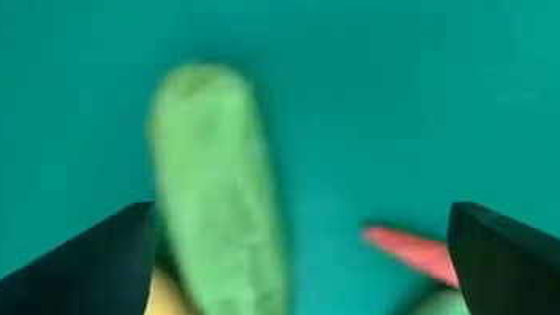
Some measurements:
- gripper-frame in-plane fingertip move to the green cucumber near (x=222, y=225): 2.7 centimetres to the left; 4.1 centimetres down
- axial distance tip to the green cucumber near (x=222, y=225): 7.3 centimetres
